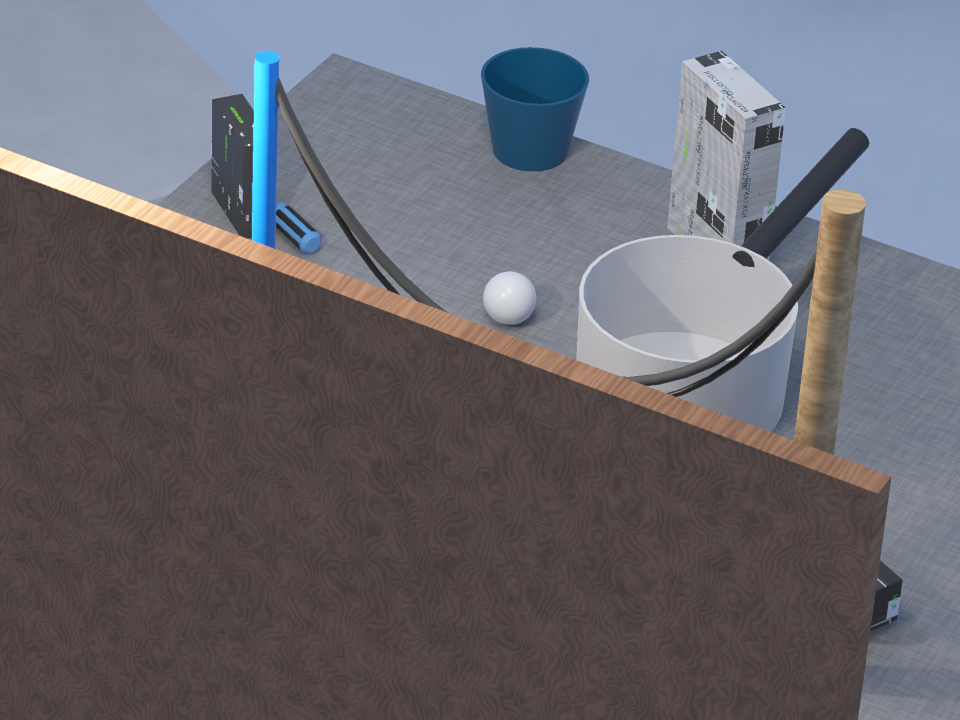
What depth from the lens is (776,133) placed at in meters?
3.215

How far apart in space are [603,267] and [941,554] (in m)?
0.358

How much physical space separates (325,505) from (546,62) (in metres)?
0.836

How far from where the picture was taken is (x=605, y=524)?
2567mm

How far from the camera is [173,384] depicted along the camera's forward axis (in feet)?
8.863

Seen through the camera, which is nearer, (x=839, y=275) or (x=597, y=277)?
(x=839, y=275)

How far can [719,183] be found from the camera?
10.672 ft

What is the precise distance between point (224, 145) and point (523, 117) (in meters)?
0.257

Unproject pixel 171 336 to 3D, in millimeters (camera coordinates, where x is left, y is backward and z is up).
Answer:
(206, -2679, 16)

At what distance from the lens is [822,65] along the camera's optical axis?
5.196 metres

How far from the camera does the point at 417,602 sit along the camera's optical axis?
105.95 inches

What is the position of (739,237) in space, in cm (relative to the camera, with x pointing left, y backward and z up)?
(-21.1, -326.0, 10.0)

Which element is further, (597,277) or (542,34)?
(542,34)

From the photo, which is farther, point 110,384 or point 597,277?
point 597,277

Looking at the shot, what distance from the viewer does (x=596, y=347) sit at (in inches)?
121.31

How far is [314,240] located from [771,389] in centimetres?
42.5

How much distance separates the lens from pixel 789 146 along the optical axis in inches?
198.37

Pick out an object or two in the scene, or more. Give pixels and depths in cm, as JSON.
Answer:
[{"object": "screwdriver", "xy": [297, 229], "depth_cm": 328.9}]
